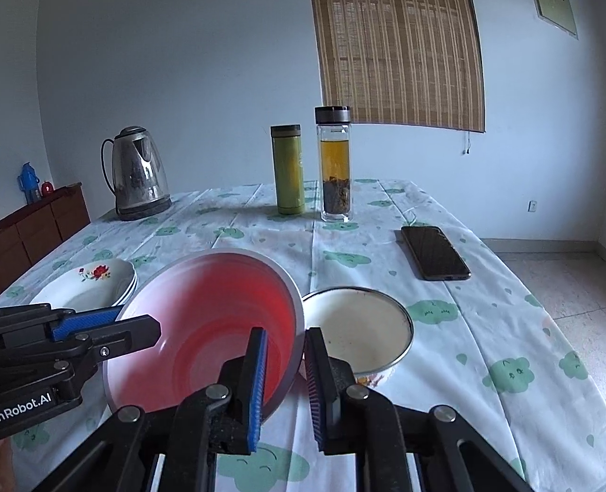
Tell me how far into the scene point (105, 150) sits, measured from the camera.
Its depth is about 6.0 ft.
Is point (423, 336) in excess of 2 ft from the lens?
no
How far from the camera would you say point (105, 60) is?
4.9 ft.
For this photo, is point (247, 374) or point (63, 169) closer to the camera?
Point (247, 374) is the nearer one.
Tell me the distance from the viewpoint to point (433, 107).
I'd estimate 5.4 ft.
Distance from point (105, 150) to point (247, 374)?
roughly 8.2 ft
